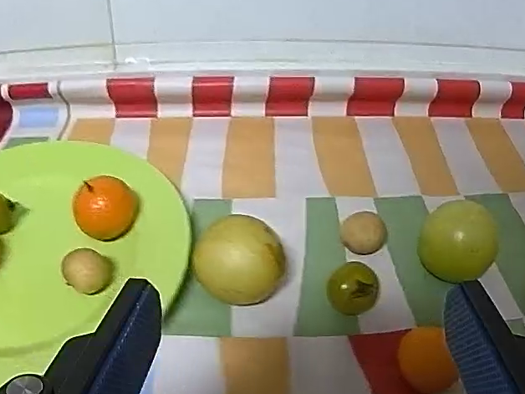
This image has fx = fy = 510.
Q1. Suppose the large green fruit at pixel [459, 237] gets nudged to the right in the picture; would it end up more centred?
A1. No

Q2. Would a robot that believes the large green fruit at pixel [459, 237] is further left than the dark green fruit at pixel [352, 287] in this view be mistaken?
A2. Yes

Q3. Panning which way, right or left, would be sensible if you want the dark green fruit at pixel [352, 287] centred in the shot?
A3. Right

